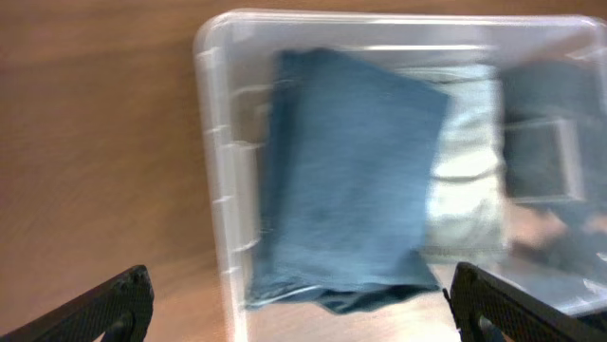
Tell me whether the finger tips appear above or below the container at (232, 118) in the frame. below
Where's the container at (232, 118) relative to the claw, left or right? left
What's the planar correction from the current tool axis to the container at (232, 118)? left 7.8 cm / down 2.2 cm
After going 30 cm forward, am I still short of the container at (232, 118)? no
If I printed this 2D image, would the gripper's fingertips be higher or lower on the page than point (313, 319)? higher
